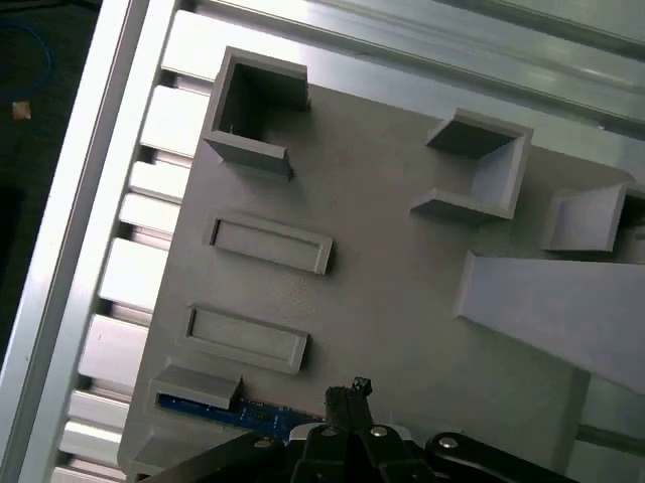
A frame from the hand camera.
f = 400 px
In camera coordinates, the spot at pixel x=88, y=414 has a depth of 7.8 inches.
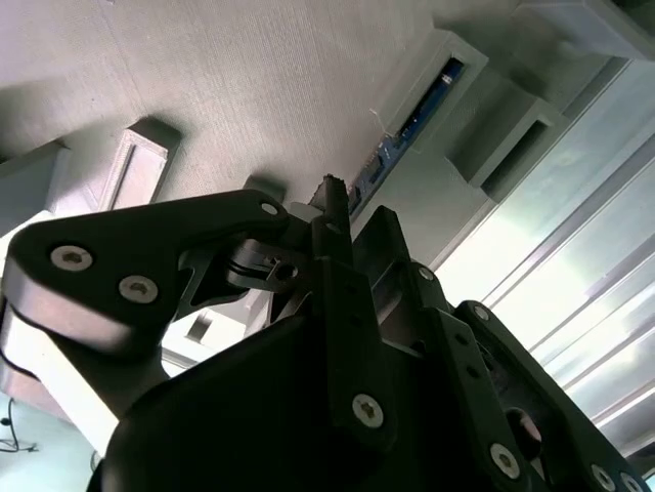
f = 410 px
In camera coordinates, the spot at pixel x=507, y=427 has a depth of 3.0 inches.
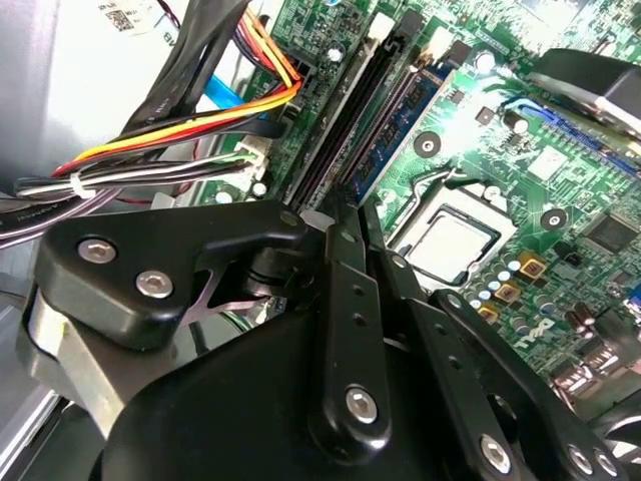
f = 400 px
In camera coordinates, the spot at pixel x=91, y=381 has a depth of 2.7 inches.
